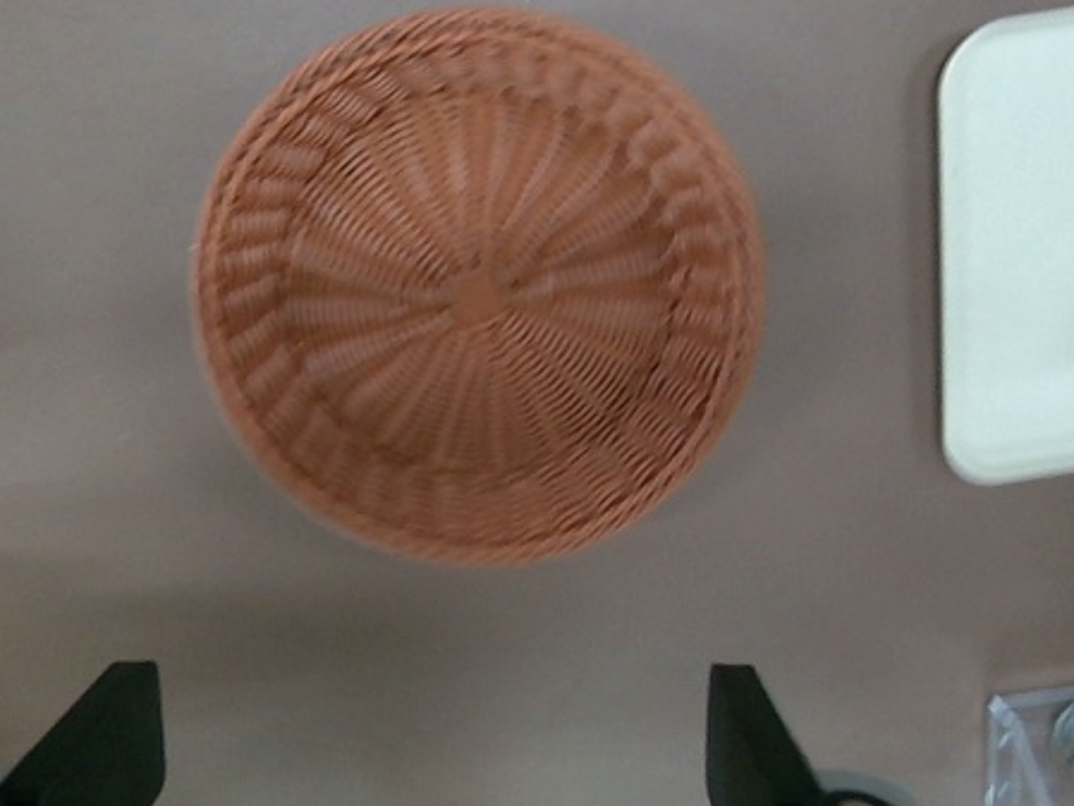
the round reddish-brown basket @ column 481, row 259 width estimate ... 28.6 cm.
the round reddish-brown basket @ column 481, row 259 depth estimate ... 50.9 cm.
